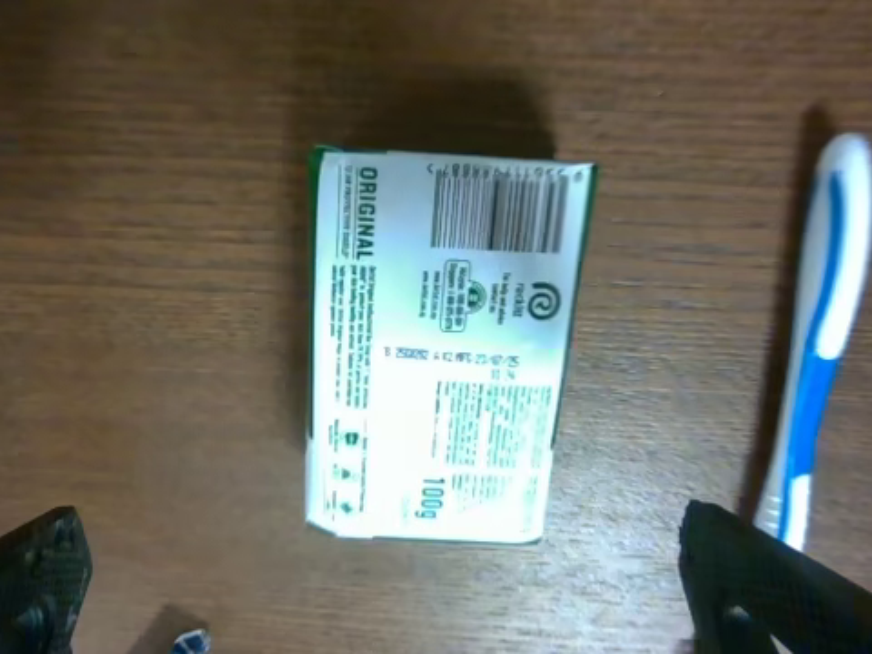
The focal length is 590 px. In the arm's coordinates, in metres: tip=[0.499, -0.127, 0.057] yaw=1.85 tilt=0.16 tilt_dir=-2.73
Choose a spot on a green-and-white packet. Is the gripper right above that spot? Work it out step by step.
Green-and-white packet: at (447, 346)
Going straight down, the gripper lands at: (372, 438)
Error right in the image: about 0.016 m
Error up in the image: about 0.022 m
Image right, in the arm's axes = (cos(yaw), sin(yaw)) = (cos(1.85), sin(1.85)) = (-0.276, 0.961)
Image up, in the arm's axes = (-sin(yaw), cos(yaw)) = (-0.961, -0.276)
Move = error right * image right + error up * image up = 0.016 * (-0.276, 0.961) + 0.022 * (-0.961, -0.276) = (-0.026, 0.009) m
New position = tip + move = (0.499, -0.127) + (-0.026, 0.009) = (0.473, -0.118) m
Length of the move = sqrt((-0.026)^2 + 0.009^2) = 0.028 m
Lined up (within 0.02 m)? 0.028 >= 0.02, so no
